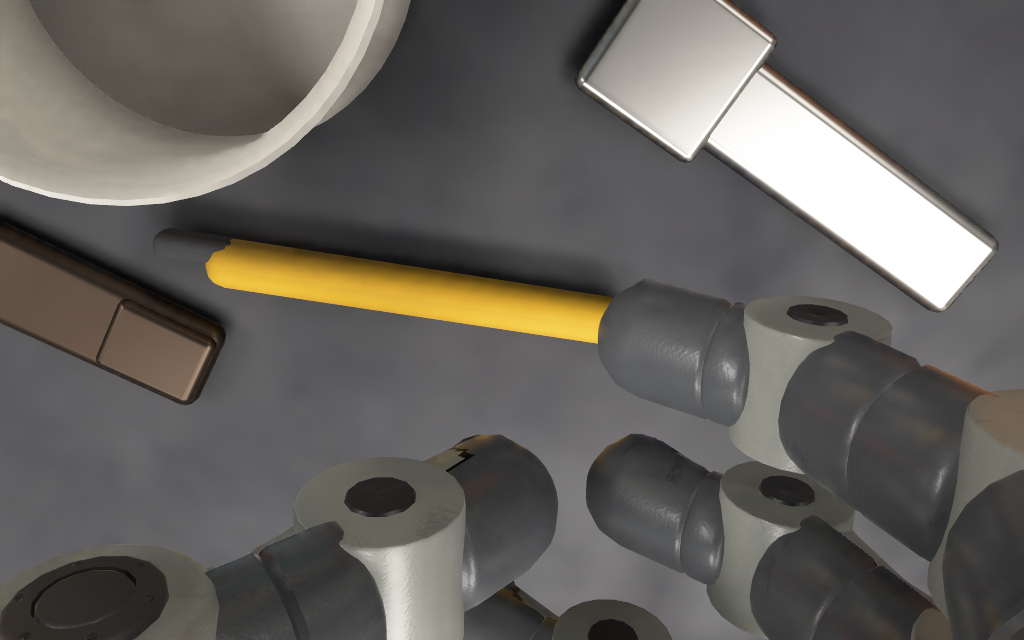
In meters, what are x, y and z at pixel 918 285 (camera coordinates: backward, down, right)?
(-0.225, -0.009, 0.112)

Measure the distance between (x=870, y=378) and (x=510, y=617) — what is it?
0.260 feet

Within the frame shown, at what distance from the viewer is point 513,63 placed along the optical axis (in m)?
0.21

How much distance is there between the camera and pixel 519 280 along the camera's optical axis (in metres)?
0.23

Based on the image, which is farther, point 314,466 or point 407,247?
point 314,466

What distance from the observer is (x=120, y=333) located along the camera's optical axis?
0.22 meters

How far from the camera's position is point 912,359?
4.13 inches

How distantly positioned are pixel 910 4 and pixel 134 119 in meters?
0.20

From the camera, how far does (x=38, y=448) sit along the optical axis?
24.3 centimetres

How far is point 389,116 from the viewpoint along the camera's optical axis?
214 millimetres

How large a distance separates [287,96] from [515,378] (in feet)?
0.33

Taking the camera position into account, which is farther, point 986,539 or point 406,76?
point 406,76

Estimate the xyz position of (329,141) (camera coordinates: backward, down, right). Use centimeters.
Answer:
(-21.6, -4.7, -4.8)

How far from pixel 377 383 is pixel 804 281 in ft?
0.41

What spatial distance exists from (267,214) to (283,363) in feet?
0.14

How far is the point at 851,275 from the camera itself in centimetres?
23.2

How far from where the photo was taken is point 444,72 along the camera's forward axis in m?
0.21

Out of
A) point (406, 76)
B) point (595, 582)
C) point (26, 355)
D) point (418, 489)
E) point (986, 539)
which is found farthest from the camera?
point (595, 582)

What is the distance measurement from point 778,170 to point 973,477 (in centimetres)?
13.9

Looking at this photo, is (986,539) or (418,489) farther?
(418,489)

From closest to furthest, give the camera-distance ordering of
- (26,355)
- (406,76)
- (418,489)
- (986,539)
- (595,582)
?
(986,539), (418,489), (406,76), (26,355), (595,582)

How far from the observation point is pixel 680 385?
129 millimetres

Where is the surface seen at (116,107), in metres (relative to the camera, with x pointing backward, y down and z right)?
(-0.203, -0.053, -0.098)
